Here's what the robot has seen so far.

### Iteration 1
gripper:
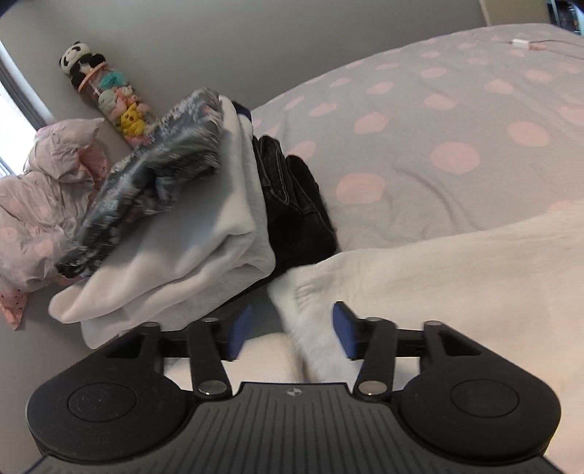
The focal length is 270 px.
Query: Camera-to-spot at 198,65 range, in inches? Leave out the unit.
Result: 54.5
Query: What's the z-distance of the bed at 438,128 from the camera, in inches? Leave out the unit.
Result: 14.4
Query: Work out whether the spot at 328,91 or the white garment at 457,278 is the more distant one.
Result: spot at 328,91
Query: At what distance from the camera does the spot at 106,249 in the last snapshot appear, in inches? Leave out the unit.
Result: 8.2
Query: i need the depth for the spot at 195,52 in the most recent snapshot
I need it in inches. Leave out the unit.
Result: 52.0

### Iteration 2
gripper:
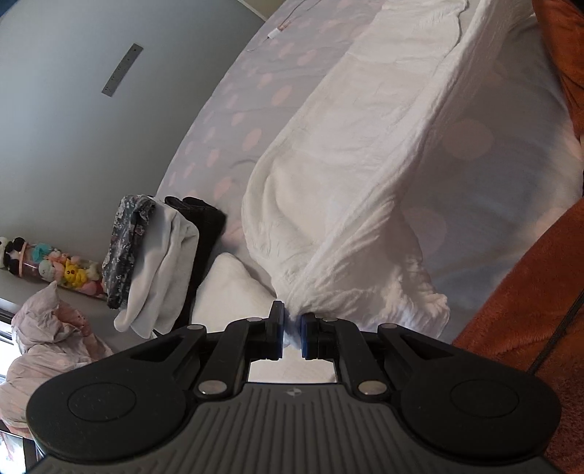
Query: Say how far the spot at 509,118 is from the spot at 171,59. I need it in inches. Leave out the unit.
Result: 83.7
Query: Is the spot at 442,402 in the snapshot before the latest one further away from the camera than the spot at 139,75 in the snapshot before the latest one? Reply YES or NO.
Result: NO.
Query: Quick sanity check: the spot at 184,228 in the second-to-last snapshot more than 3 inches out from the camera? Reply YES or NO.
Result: YES.
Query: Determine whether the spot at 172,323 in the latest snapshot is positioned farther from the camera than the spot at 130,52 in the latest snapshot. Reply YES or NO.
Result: NO.
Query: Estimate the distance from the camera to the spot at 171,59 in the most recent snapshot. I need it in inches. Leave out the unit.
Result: 60.3
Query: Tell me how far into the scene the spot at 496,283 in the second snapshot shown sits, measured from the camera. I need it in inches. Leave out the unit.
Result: 8.4
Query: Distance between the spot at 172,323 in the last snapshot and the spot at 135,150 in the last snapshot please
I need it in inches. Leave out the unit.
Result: 66.7
